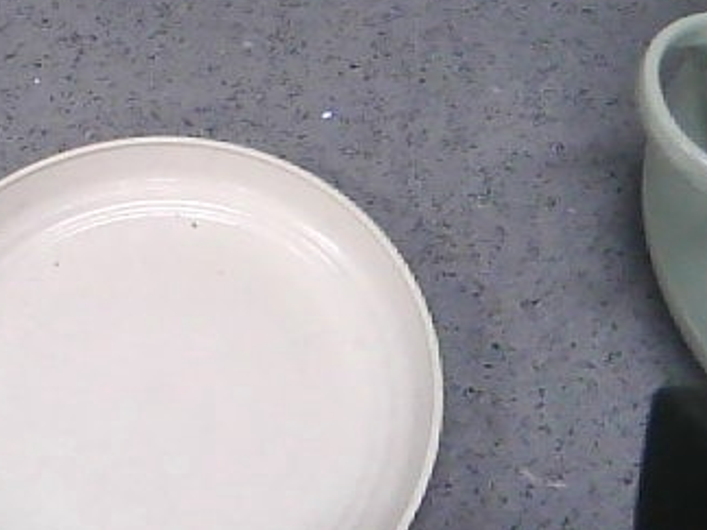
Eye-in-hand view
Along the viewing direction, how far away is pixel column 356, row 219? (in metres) 0.400
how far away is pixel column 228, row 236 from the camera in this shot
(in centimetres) 41.1
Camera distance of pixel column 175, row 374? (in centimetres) 38.3
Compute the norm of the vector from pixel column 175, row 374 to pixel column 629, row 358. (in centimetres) 16.7
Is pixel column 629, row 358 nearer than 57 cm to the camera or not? yep
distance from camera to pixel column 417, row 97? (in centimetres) 46.9
